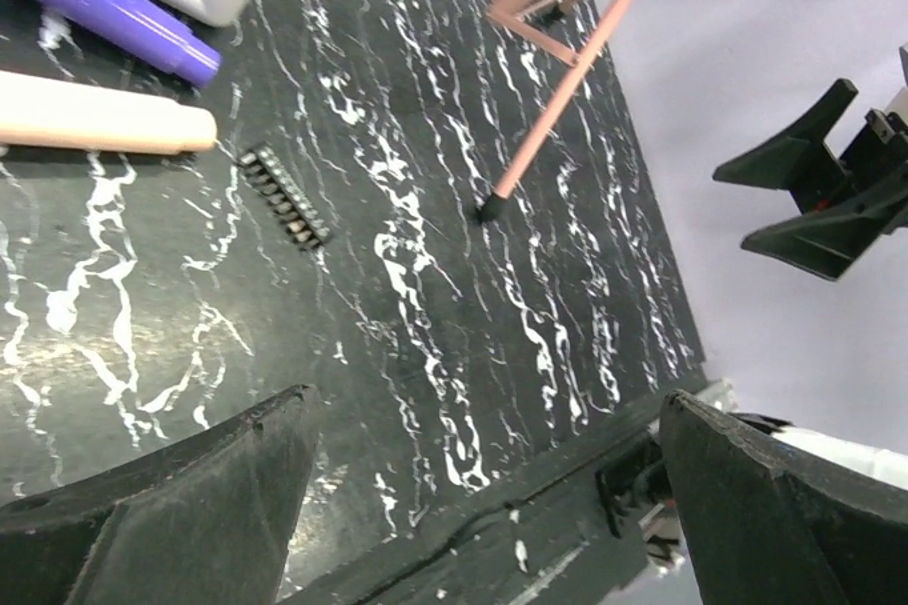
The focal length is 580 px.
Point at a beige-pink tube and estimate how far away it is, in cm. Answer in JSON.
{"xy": [5, 107], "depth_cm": 26.3}
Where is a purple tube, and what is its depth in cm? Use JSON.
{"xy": [139, 32], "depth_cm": 32.3}
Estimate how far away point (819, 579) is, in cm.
7.6
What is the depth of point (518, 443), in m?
0.51
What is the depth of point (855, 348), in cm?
73.9
